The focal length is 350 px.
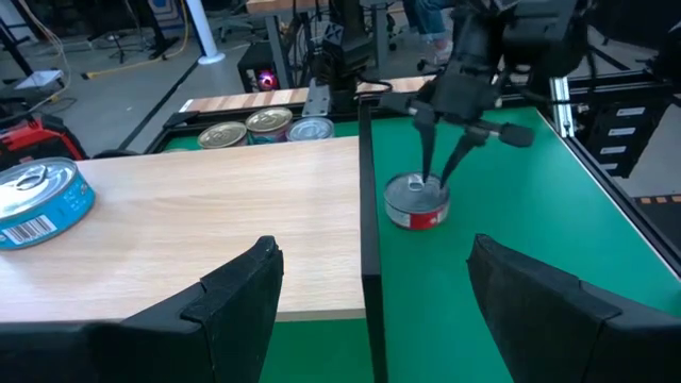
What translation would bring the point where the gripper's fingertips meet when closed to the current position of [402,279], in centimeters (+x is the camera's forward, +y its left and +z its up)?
(28.3, -5.7, -7.7)

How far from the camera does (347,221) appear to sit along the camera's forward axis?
260 mm

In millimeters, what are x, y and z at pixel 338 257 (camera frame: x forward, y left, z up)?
(234, 3, -43)

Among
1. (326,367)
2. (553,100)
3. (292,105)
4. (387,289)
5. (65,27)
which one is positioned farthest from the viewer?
(65,27)

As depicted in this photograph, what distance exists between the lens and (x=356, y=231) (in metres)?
0.251

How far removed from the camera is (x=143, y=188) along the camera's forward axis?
0.322 m

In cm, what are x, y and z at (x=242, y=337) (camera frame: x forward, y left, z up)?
(7.4, 2.2, -3.1)

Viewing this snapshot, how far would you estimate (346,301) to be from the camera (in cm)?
20.7

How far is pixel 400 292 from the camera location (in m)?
0.381

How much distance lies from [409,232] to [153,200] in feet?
0.963

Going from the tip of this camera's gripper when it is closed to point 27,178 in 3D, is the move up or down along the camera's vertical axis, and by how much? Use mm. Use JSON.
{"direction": "up", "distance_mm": 32}

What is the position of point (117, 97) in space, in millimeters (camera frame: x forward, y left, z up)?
(3018, 2003, 862)

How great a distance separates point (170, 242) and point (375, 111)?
0.478 metres

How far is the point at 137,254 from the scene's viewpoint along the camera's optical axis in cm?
26.1

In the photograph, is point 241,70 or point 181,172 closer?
point 181,172

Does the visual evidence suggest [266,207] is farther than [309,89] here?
No

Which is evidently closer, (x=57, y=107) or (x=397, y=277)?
(x=397, y=277)

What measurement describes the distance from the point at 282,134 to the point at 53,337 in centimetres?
58.5

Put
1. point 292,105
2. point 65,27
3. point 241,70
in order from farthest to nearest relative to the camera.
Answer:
point 65,27, point 241,70, point 292,105

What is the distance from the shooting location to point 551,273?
7.7 centimetres

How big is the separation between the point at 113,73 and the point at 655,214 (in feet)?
14.354

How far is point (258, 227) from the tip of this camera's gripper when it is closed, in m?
0.175

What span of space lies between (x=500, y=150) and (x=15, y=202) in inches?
23.09

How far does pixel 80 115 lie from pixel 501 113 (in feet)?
10.862

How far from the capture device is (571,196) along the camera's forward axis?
1.496 feet

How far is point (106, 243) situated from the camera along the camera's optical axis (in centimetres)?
27.4

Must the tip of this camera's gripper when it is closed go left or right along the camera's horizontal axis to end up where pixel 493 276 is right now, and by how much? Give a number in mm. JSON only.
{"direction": "right", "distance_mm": 29}
